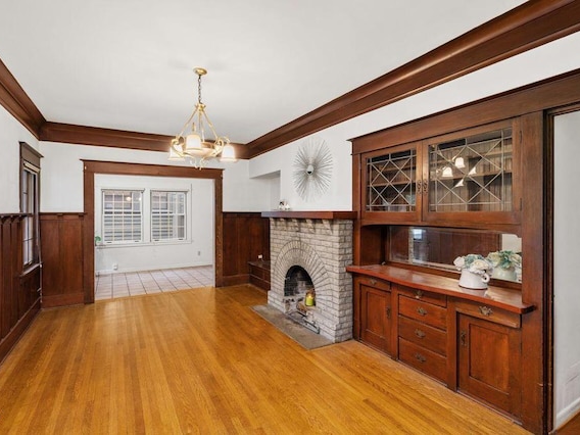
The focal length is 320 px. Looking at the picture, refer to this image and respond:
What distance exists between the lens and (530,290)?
225 cm

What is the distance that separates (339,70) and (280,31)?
0.85 meters

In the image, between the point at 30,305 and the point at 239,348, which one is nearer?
the point at 239,348

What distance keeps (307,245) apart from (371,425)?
2.26 metres

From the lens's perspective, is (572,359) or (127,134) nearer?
(572,359)

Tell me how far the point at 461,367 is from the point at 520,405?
43cm

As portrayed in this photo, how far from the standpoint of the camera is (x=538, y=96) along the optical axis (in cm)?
219

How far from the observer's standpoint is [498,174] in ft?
8.15

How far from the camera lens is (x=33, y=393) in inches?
100

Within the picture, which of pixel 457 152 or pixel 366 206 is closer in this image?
pixel 457 152

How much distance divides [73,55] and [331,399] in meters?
3.54

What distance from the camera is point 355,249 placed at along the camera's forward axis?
12.2ft

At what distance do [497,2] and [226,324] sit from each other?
4052 millimetres

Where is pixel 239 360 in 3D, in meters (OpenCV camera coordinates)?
(-0.50, 1.41, 3.17)

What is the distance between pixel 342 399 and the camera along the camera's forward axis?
8.36 ft

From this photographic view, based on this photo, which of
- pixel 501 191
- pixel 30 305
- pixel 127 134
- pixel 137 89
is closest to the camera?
pixel 501 191

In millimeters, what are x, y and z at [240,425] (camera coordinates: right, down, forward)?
(-344, 1437, 2224)

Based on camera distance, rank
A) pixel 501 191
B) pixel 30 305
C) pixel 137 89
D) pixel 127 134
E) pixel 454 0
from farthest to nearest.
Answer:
pixel 127 134 → pixel 30 305 → pixel 137 89 → pixel 501 191 → pixel 454 0

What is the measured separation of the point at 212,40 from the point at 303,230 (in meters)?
2.51

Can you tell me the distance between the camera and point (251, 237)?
21.4 ft

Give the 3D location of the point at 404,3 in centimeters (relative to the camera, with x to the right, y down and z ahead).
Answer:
(72, -134, 204)

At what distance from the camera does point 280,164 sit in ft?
17.3

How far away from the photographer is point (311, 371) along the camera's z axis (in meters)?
2.98
